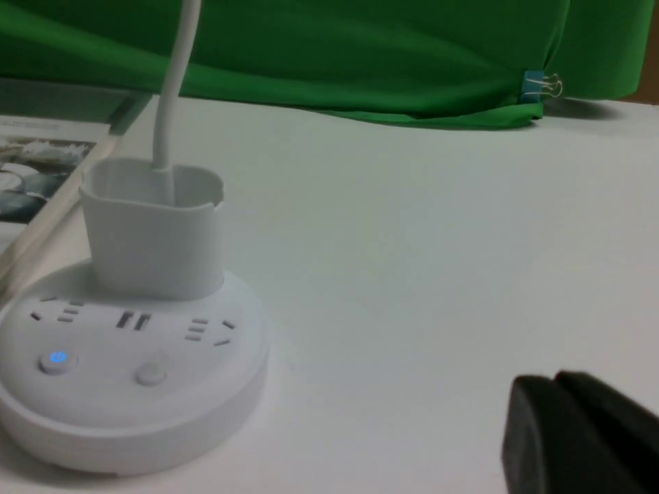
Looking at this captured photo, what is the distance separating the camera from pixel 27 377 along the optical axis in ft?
0.89

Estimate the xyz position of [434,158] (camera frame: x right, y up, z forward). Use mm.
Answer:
(97, 82, 580)

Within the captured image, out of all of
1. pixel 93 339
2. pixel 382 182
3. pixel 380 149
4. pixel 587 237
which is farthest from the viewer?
pixel 380 149

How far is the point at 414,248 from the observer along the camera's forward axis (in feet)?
1.47

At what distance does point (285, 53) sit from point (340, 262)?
0.30 metres

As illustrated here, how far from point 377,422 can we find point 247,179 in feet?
0.88

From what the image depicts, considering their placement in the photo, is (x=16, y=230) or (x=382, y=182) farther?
(x=382, y=182)

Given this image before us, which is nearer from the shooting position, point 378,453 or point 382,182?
point 378,453

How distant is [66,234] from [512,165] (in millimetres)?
388

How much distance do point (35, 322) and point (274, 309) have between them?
0.436ft

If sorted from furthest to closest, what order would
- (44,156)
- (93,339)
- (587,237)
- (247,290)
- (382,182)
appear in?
1. (382,182)
2. (587,237)
3. (44,156)
4. (247,290)
5. (93,339)

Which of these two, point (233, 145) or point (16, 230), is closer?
point (16, 230)

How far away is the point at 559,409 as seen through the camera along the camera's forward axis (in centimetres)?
9.6

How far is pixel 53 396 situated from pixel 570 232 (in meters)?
0.38

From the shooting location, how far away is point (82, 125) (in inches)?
18.74

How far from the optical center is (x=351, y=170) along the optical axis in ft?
1.79

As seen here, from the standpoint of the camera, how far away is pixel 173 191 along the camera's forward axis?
1.048ft

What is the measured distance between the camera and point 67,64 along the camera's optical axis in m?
0.61

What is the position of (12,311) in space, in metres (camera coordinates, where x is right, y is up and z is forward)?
(-0.155, -0.032, 0.305)

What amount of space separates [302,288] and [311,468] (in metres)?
0.14

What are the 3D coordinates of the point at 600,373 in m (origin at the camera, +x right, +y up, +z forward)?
(0.153, -0.072, 0.353)

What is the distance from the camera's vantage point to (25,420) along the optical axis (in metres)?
0.26

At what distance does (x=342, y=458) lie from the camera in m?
0.29
